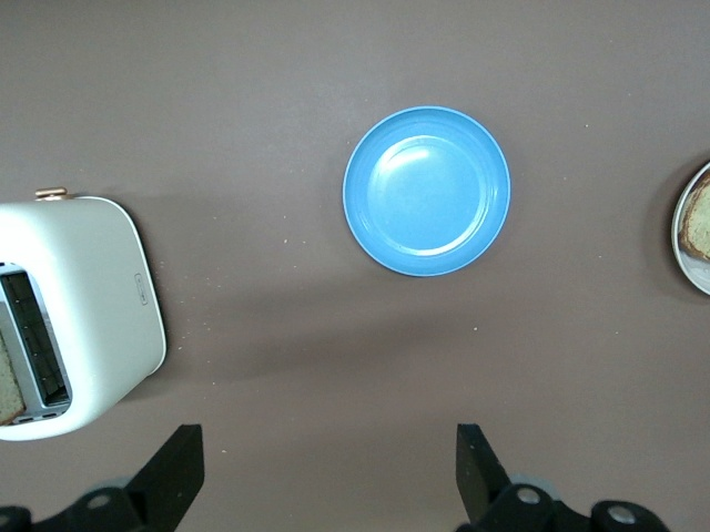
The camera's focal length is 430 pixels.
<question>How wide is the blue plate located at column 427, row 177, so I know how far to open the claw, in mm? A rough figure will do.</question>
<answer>198 mm</answer>
